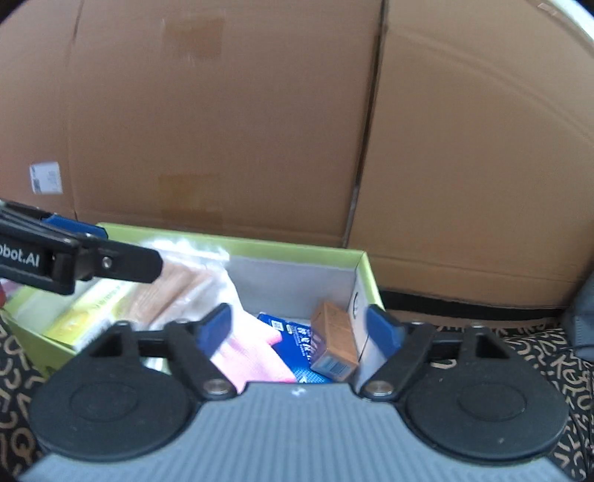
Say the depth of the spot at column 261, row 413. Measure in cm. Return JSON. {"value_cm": 5.2}
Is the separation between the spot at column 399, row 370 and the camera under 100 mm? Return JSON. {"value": true}
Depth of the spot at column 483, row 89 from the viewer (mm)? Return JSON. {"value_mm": 198}
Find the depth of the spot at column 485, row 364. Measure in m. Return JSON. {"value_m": 0.061}
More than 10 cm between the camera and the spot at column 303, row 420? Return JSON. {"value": false}
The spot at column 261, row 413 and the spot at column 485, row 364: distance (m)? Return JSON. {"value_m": 0.062}
